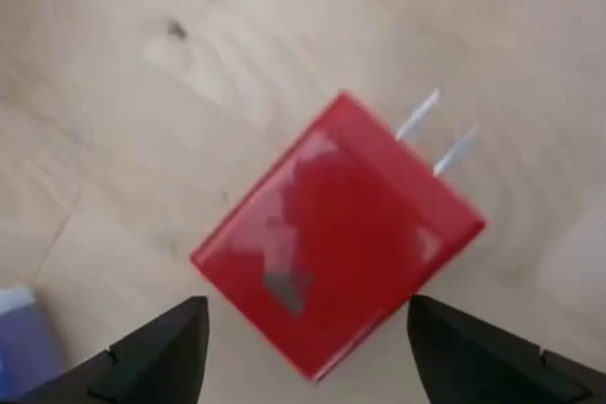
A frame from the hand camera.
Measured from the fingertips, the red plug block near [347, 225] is 0.027 m away.
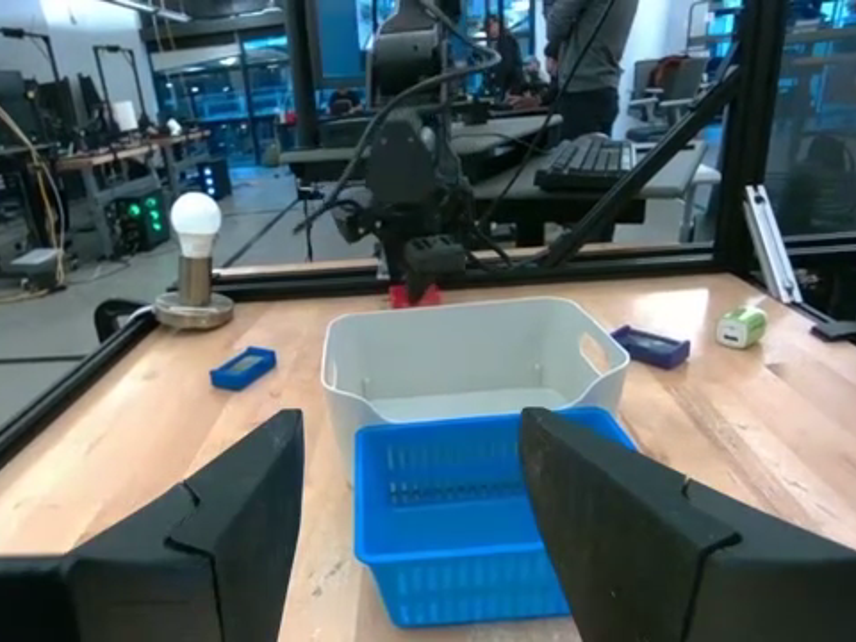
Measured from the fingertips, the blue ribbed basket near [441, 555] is 0.164 m away.
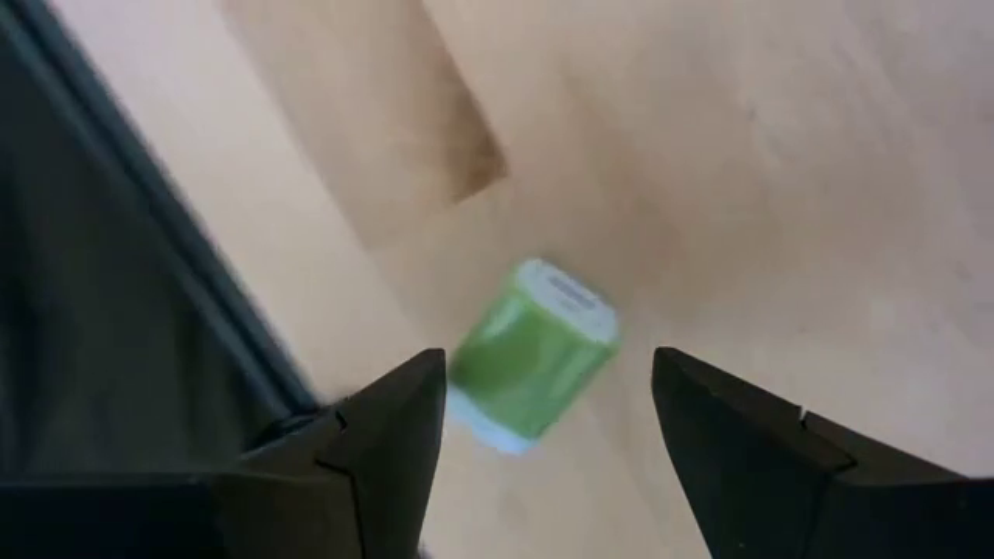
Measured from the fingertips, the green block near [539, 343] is 0.007 m away.
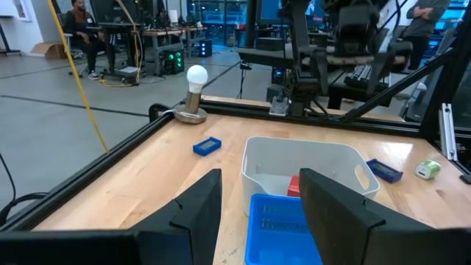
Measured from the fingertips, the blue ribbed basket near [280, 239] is 0.261 m away.
